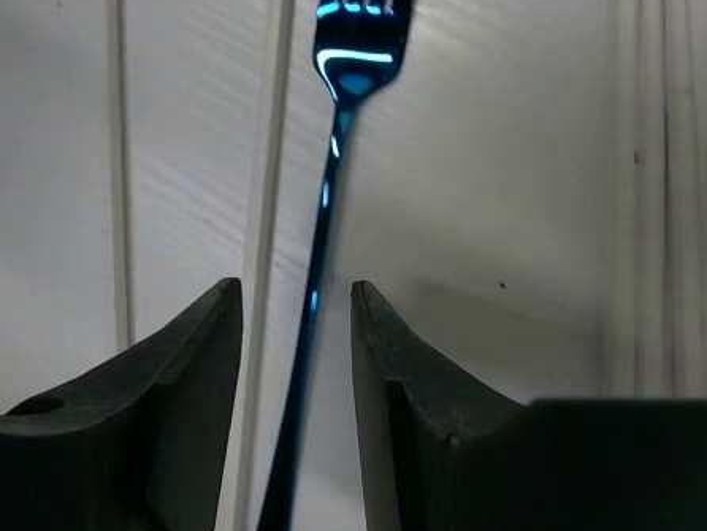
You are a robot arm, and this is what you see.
**Question:** distance camera the surface at (558,392)
Report lengths in m. Reply in plain English.
**Answer:** The z-distance from the camera to the surface at (558,392) is 0.173 meters.

**Question:** How much distance separates the camera from the surface at (474,99), in m? Reply in plain English.
**Answer:** From the lens, the surface at (474,99) is about 0.154 meters away.

**Question:** What's the range from the camera to the surface at (390,192), in m? Reply in plain English.
**Answer:** The range from the camera to the surface at (390,192) is 0.165 meters.

**Question:** Quick one: depth of the surface at (240,235), in m? Reply in plain English.
**Answer:** The camera sees the surface at (240,235) at a depth of 0.178 meters.

**Question:** Can you measure the surface at (347,170) to the surface at (601,179), in m? Reply in plain English.
**Answer:** The distance of the surface at (347,170) from the surface at (601,179) is about 0.063 meters.

